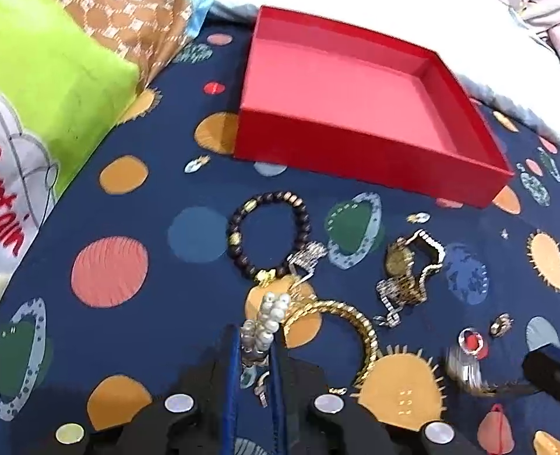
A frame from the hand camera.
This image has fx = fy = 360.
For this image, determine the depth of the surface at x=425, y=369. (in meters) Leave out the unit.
0.206
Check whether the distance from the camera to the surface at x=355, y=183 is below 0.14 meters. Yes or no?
No.
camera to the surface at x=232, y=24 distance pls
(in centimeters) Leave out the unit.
43.8
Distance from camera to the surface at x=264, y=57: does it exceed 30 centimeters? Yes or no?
Yes.
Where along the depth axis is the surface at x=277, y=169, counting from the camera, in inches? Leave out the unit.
10.9
